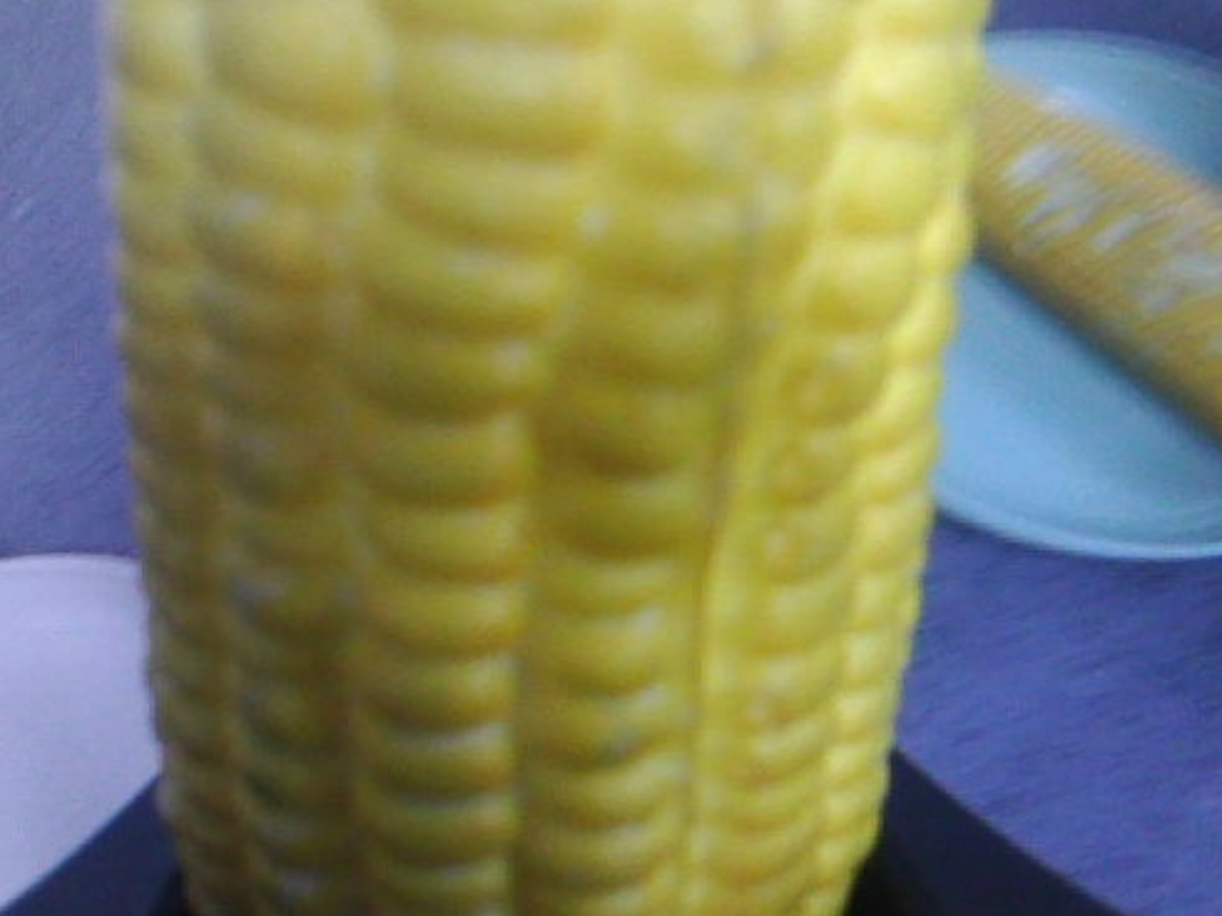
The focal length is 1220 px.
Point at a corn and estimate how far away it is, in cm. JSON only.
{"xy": [561, 202], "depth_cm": 5.9}
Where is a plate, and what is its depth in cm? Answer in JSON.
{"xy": [1063, 456], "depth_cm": 33.8}
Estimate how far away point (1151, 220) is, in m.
0.338
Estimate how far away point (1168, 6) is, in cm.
42.7
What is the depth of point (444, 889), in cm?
7.3
